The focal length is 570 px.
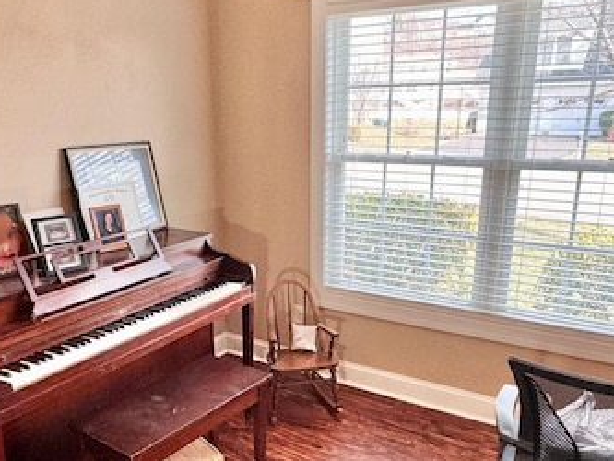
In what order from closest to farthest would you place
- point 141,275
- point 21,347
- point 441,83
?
point 21,347
point 141,275
point 441,83

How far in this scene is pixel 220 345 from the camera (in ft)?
11.6

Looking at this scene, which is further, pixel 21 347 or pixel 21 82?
pixel 21 82

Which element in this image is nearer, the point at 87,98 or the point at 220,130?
the point at 87,98

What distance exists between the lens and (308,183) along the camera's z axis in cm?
309

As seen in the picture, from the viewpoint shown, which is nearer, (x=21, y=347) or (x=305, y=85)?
(x=21, y=347)

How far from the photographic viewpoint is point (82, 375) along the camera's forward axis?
182 cm

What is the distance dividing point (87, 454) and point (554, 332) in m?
2.05

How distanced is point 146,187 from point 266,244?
0.82m

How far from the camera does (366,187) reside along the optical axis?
2965 mm

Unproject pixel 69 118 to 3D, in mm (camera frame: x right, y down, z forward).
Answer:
(-1037, -478, 2435)

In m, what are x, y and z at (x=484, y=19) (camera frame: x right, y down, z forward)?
(0.75, -0.89, 2.56)

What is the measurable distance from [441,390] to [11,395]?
6.80 ft

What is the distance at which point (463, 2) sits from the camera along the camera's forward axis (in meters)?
2.57

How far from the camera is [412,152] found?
2826mm

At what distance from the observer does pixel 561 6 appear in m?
2.41

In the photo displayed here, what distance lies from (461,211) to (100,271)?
5.47ft

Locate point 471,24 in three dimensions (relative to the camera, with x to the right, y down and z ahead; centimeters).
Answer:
(70, -88, 259)

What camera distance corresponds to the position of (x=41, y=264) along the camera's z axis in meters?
2.09

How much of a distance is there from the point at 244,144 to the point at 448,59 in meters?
1.18

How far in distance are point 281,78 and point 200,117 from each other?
0.51 m

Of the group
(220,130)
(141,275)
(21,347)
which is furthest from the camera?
(220,130)

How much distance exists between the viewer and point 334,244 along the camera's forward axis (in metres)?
3.10
